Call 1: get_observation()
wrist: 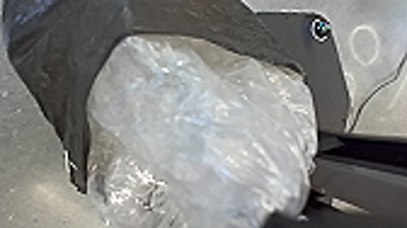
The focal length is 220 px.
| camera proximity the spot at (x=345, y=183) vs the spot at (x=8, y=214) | The spot at (x=345, y=183). |
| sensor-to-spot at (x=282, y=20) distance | 0.53 m. |
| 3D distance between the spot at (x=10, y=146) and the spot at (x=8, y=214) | 0.18 m. |
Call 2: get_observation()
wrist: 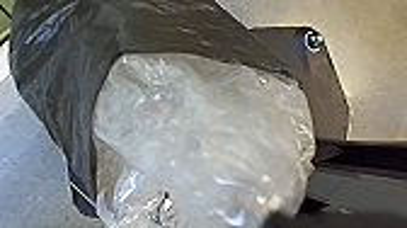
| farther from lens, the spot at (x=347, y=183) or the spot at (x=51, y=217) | The spot at (x=51, y=217). |
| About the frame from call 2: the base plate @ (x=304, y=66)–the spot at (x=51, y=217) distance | 0.81 m. |
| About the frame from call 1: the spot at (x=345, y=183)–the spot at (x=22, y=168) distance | 0.76 m. |
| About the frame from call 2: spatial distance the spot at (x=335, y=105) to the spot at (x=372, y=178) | 0.44 m. |
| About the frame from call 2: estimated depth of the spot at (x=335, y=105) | 0.57 m. |
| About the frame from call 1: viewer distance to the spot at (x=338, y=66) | 0.57 m. |
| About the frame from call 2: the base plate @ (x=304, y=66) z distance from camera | 0.55 m. |
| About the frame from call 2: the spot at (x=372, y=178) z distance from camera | 0.19 m. |
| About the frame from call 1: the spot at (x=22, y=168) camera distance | 0.61 m. |
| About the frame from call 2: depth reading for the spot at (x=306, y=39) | 0.57 m. |
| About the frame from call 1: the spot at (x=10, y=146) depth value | 0.59 m. |
